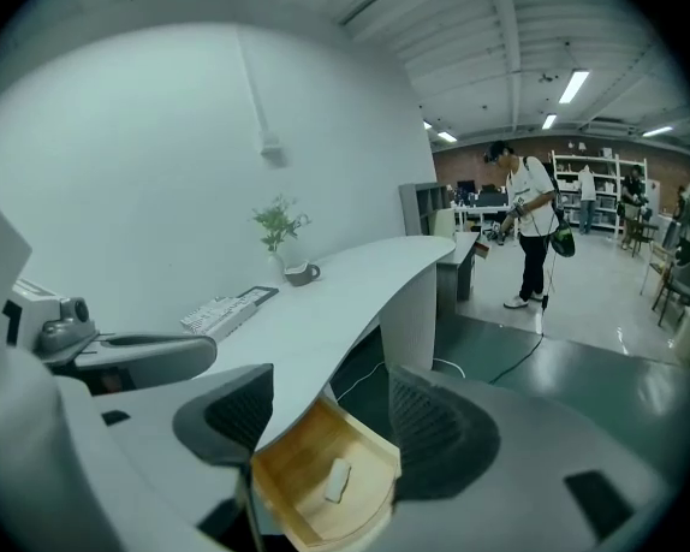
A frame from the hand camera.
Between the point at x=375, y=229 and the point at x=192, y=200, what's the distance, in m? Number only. 1.02
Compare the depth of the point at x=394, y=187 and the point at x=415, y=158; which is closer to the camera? point at x=394, y=187
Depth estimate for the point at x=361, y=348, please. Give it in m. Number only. 1.26
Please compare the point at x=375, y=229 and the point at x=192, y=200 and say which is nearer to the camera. point at x=192, y=200
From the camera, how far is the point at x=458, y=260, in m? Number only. 1.29
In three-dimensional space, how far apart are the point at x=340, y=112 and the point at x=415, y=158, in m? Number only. 0.94
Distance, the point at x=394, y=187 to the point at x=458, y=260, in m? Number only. 0.74
